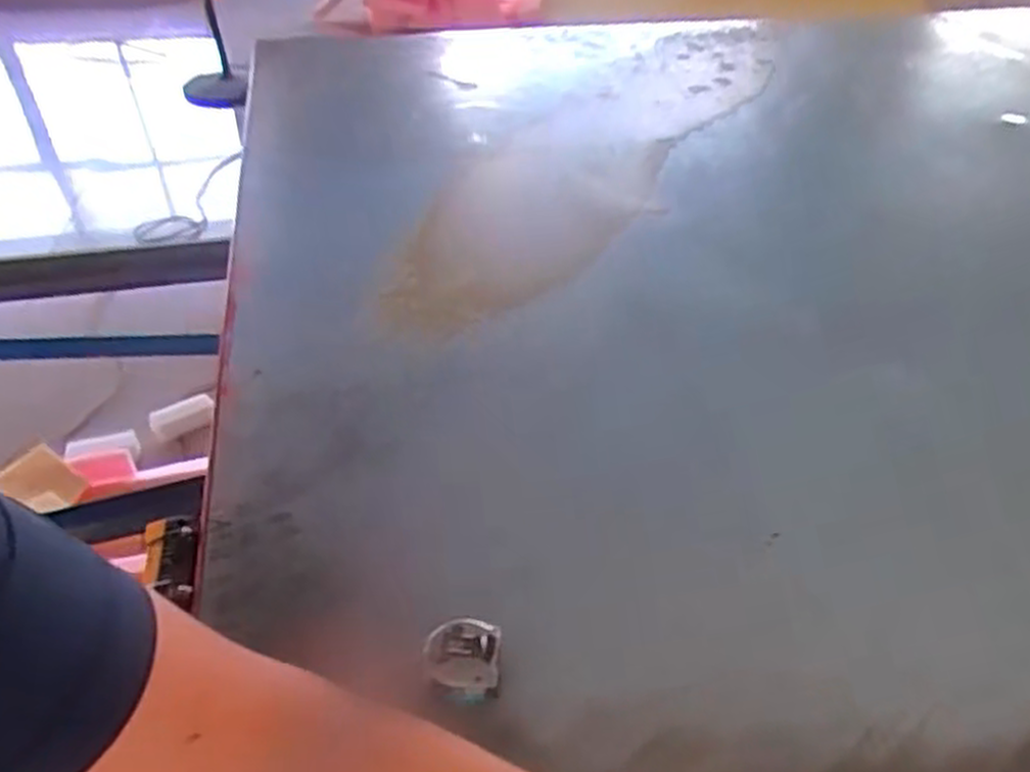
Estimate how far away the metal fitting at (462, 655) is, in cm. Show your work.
Opposite edges: (463, 617), (463, 704)
Physical size ~ 6.5 cm
Size in the image = 704 - 617 = 87 px
Focal length ~ 810 px
Depth = focal length * physical size / size in the image = 810 * 6.5 / 87 = 60.5 cm
